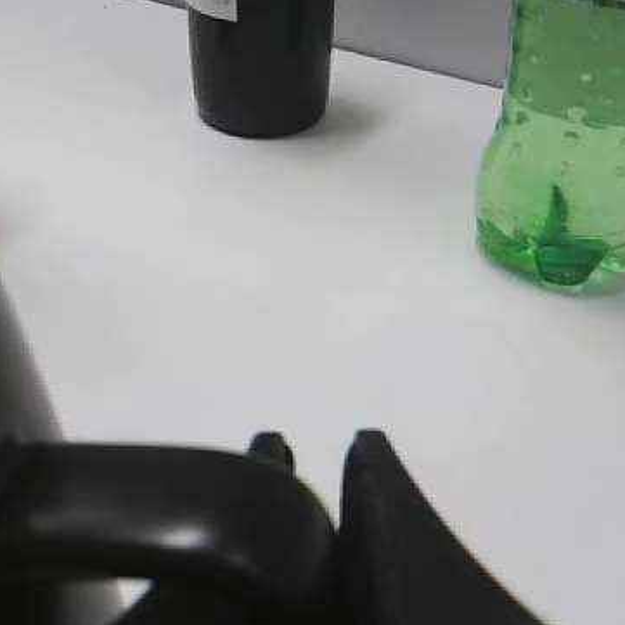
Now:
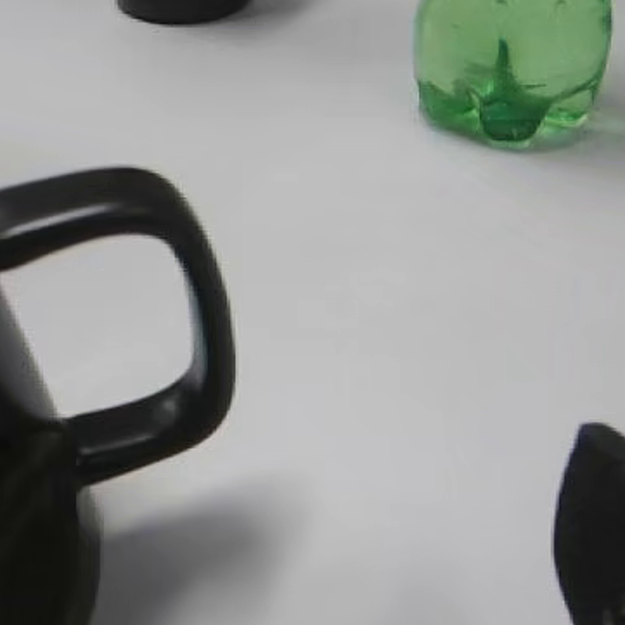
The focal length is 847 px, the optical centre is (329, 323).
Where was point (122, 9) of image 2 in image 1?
[203, 119]
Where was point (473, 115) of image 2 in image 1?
[529, 254]
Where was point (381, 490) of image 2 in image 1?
out of view
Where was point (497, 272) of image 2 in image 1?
[546, 420]
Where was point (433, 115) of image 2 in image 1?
[491, 251]
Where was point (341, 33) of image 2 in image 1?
[407, 157]
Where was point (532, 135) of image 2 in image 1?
[584, 280]
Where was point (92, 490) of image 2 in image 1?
hidden
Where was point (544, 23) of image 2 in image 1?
[602, 183]
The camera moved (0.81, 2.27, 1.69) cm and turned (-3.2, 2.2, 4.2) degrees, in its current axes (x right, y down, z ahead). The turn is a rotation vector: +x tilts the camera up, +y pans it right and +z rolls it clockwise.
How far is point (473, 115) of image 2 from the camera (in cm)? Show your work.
In image 1: (529, 254)
Lens distortion: small
With the camera's turn undone = (529, 254) rotated by (3.2, -2.2, -4.2) degrees = (489, 194)
Disparity in y = 194 - 115 = 79 px
Pixels from centre = 194 - 323 = -129 px
Depth = (focal length × move down - pixels from centre × move ahead) / disparity = (847 × 2.27 - (-129) × 1.69) / 79 = (1922.69 - (-218.01)) / 79 = 2140.7 / 79 = 27.1 cm
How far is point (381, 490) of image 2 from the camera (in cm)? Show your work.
In image 1: out of view, so can't triangulate
Estimated depth ≈ 17.1 cm
